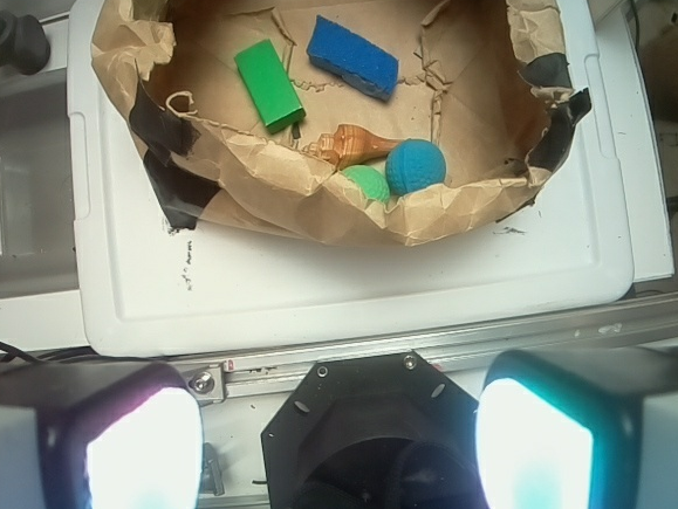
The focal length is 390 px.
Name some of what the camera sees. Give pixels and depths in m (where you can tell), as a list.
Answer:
- blue block (353, 57): 0.268 m
- green block (269, 84): 0.262 m
- paper ring (322, 192)

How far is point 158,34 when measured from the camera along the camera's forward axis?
0.615 ft

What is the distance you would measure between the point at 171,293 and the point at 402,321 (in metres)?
0.169

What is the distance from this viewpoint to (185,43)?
0.277m

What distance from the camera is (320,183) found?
164mm

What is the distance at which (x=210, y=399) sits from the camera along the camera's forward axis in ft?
0.895

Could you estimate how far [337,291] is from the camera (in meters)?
0.278

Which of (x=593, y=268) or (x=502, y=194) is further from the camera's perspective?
(x=593, y=268)

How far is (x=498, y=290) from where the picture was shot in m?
0.279

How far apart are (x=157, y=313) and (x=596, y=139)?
1.158ft

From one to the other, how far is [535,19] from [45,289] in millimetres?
372

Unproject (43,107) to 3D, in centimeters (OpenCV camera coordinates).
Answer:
(-25.6, -12.8, 30.8)

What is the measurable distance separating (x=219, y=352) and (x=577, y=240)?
0.275 meters

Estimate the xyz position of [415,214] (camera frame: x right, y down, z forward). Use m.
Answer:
(0.035, -0.018, 0.179)

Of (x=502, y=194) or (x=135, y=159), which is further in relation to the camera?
(x=135, y=159)

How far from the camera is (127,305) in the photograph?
278 millimetres

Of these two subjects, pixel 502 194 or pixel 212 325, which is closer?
pixel 502 194

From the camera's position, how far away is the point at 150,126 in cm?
16.6
